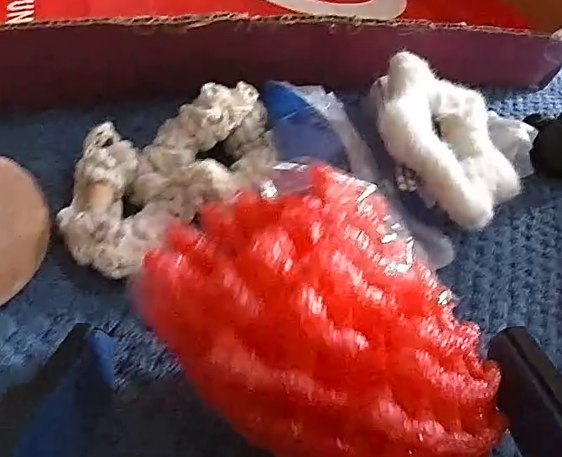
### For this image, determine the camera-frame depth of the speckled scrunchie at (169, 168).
14.6 cm

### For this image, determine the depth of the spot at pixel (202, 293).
9.0 cm

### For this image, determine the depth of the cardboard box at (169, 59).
16.1 cm

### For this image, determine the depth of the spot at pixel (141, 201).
14.3 cm

